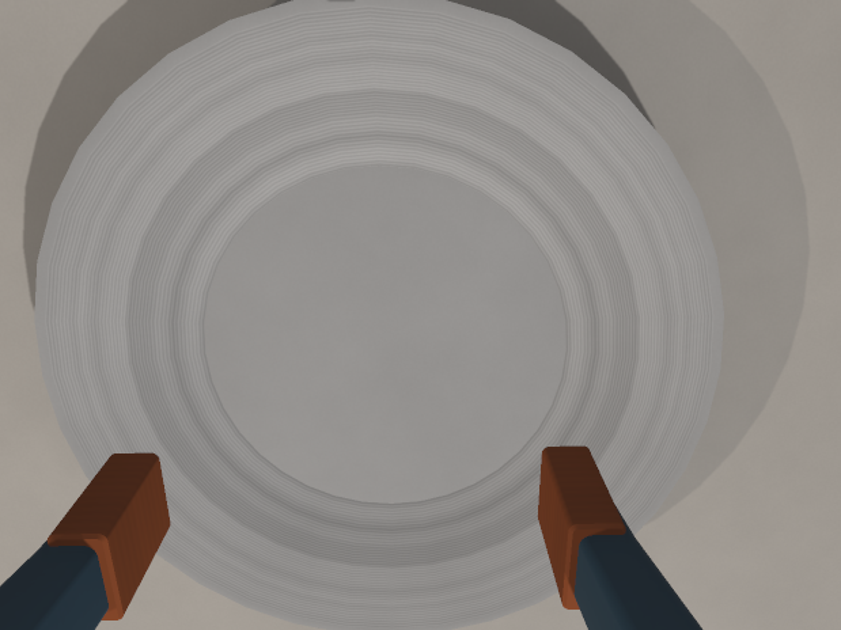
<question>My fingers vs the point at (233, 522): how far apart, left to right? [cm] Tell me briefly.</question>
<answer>It comes to 5.5 cm to the left.</answer>
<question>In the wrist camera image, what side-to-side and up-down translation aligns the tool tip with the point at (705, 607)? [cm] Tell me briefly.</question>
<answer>Roughly 12.6 cm to the right and 13.7 cm down.</answer>
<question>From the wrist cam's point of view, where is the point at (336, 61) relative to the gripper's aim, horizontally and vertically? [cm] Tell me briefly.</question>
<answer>Move the gripper 1.0 cm to the left and 6.5 cm up.</answer>
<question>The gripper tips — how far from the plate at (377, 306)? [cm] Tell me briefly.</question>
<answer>Roughly 12.2 cm.</answer>
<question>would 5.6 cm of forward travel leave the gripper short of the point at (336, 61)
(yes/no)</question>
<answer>yes</answer>
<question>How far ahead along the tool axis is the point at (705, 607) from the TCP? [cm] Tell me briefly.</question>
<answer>12.2 cm along the approach axis.</answer>
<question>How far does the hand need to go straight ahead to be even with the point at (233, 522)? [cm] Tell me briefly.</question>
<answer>11.3 cm or so.</answer>
